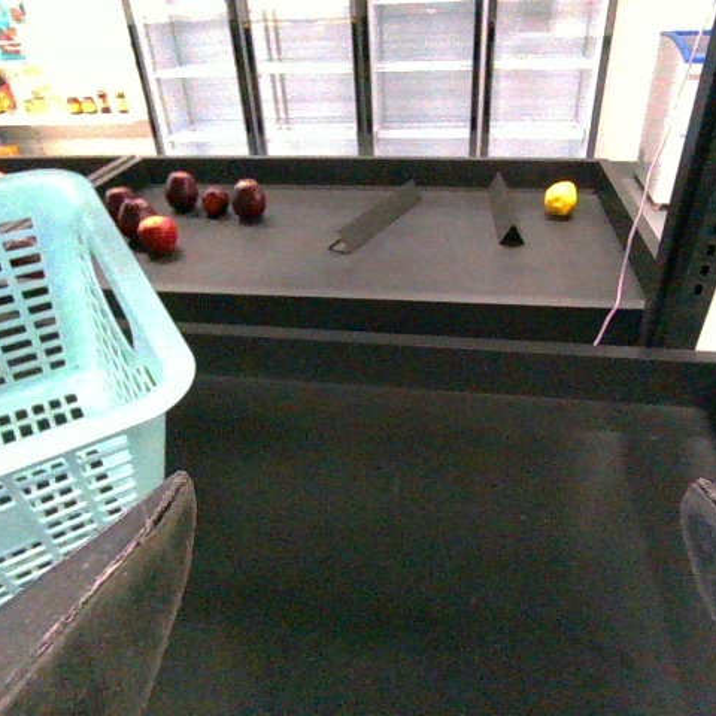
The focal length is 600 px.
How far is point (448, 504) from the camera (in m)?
0.619
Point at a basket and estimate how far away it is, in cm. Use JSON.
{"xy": [46, 402], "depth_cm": 51.8}
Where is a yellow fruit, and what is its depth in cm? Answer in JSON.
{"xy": [560, 194], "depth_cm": 125.2}
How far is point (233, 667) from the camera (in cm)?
47.6
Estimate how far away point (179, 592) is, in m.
0.093
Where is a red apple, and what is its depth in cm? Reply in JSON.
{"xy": [158, 230], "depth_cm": 114.6}
